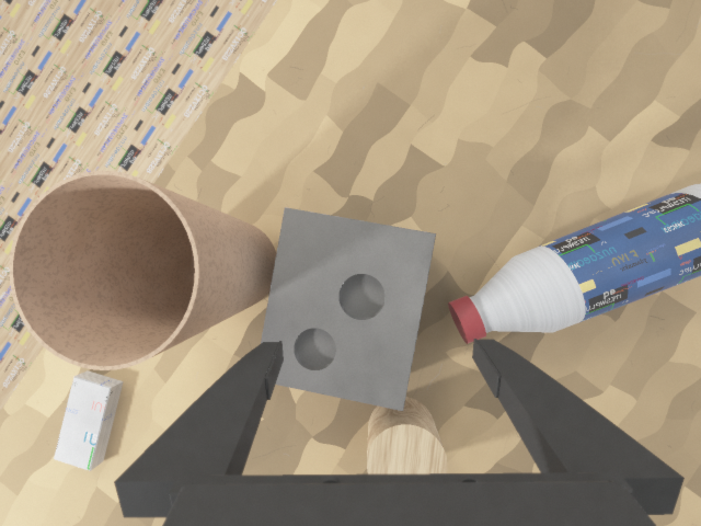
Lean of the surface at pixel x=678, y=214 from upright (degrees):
50
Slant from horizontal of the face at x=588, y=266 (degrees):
19
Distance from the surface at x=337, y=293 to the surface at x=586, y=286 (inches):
5.8
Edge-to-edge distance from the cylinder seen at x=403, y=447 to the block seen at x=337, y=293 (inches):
0.6
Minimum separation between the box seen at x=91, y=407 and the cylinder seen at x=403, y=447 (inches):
7.9
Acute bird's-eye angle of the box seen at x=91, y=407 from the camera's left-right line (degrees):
75
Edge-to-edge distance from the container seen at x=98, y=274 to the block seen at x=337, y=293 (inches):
0.4
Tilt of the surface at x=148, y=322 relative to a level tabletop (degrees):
88
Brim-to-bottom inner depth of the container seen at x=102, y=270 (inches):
5.3
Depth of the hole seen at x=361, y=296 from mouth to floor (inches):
0.4
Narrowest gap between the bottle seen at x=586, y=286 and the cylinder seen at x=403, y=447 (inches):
2.3
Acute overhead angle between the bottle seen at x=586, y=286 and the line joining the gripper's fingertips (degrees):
22
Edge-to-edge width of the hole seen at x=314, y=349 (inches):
1.0
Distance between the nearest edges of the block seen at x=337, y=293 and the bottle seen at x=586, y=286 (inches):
0.9
